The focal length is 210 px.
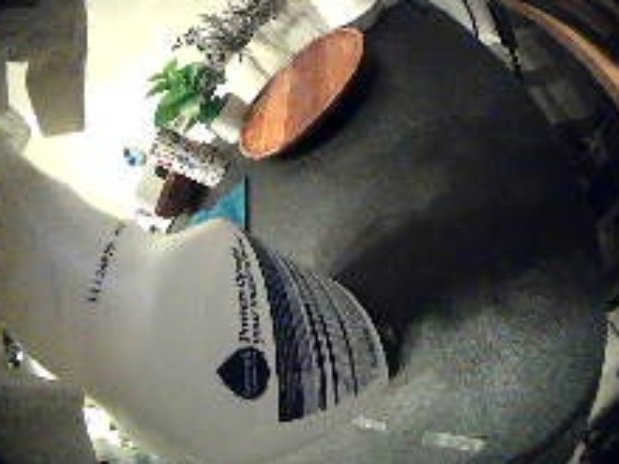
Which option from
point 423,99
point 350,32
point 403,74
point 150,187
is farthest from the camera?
point 150,187

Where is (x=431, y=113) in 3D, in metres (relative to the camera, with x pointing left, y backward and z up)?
(-0.114, -0.160, 0.107)

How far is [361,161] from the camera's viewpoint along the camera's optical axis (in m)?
0.202

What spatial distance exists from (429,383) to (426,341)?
2.9cm

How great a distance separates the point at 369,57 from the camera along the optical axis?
24.3cm

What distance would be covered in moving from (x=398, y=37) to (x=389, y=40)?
0.57 inches

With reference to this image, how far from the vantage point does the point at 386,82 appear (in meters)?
0.208

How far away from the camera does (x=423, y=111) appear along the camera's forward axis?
167 millimetres

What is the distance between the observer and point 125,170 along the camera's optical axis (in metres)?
0.886

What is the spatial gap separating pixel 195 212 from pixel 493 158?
1.969 ft

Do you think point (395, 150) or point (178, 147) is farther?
point (178, 147)

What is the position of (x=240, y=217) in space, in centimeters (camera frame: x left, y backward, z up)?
(11.0, -32.5, 2.2)

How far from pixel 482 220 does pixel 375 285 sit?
90 mm

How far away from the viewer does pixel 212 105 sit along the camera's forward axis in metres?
0.325

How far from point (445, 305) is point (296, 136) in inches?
8.40

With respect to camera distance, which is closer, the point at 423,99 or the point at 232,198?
the point at 423,99

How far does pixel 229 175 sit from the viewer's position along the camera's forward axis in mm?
437

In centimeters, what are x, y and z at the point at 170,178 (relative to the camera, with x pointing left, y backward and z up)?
(44.3, -57.7, 16.6)

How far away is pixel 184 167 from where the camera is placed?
0.396 m

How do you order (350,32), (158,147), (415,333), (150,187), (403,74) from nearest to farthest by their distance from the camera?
(415,333)
(403,74)
(350,32)
(158,147)
(150,187)

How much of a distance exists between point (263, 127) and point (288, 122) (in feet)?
0.224

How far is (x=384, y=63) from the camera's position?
8.64 inches

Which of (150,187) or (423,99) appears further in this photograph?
(150,187)
